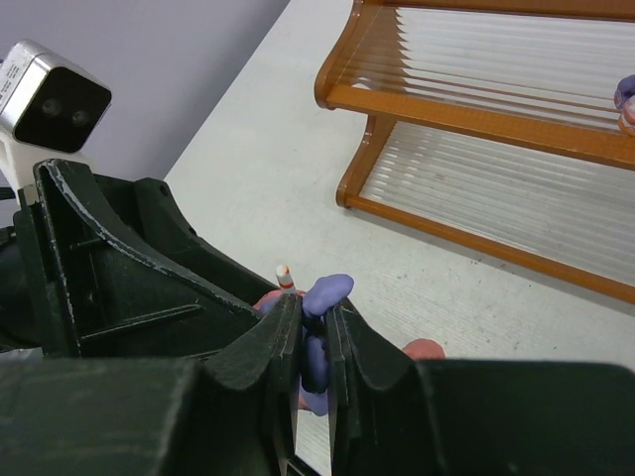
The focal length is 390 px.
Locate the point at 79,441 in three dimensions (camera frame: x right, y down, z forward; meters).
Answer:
(-0.017, 0.015, 0.029)

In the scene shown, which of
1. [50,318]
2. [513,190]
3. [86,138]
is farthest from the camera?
[513,190]

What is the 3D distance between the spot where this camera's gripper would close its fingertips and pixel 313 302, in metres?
0.022

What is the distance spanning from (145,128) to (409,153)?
1.343ft

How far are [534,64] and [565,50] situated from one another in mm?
36

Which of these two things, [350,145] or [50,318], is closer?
[50,318]

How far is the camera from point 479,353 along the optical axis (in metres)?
0.374

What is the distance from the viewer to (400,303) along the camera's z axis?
1.372 feet

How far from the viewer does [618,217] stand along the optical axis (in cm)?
37.8

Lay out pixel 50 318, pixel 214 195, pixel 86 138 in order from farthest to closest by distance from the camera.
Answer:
pixel 214 195 > pixel 86 138 > pixel 50 318

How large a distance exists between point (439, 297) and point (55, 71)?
36.6 cm

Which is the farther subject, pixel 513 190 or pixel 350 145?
pixel 350 145

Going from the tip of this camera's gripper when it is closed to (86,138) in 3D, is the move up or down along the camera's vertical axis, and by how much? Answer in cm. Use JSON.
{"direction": "up", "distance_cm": 7.3}

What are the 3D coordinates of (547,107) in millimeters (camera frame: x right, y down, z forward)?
(259, -144, 432)

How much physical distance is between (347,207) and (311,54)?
0.297 m

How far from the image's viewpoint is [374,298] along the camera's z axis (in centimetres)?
43.0

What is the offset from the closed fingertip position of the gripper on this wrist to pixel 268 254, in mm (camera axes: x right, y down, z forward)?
(-57, 4, 348)

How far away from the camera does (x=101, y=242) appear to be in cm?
16.6

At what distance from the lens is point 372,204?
1.475 ft

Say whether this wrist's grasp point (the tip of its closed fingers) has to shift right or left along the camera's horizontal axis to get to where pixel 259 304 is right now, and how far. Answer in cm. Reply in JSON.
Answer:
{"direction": "left", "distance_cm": 2.3}

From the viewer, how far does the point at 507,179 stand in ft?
1.411

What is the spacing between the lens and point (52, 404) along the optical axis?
0.031 m

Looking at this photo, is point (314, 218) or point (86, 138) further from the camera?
point (314, 218)

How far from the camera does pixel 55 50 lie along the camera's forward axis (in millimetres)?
478

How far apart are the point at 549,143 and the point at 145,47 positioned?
544 millimetres

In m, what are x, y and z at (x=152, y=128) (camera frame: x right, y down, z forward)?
(-0.260, -0.173, 0.619)
